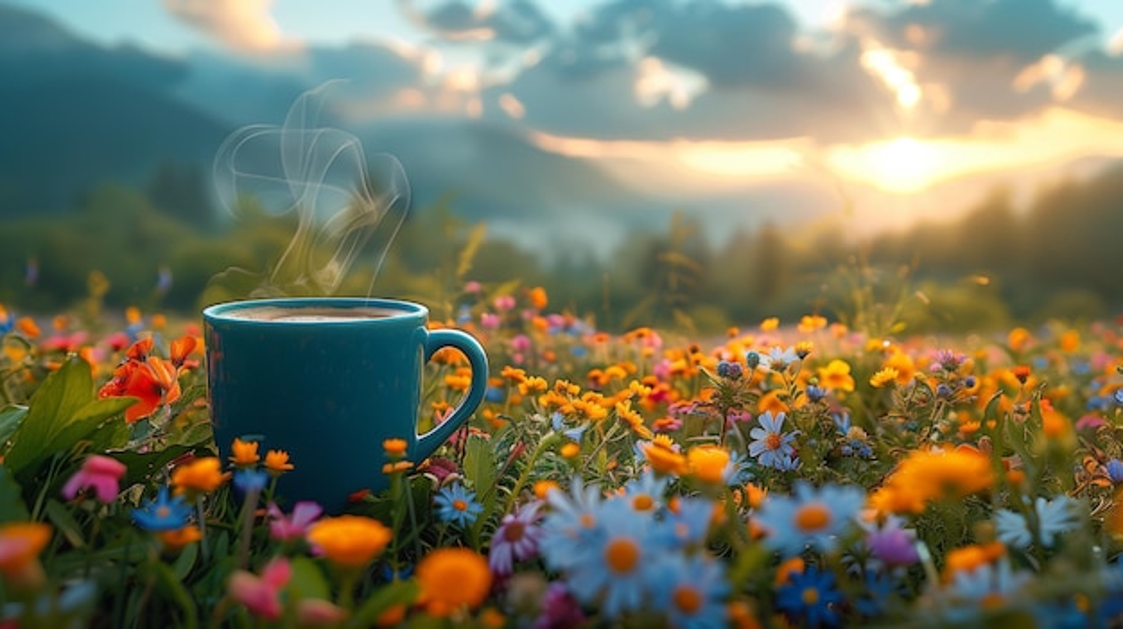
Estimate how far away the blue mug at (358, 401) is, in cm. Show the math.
Opposite edges: (207, 387), (487, 387)
Real span ≈ 9.9 cm
Apparent span = 487 - 207 = 280 px
Focal length ≈ 1170 px
Distance = focal length * real span / apparent span = 1170 * 9.9 / 280 = 41.4 cm
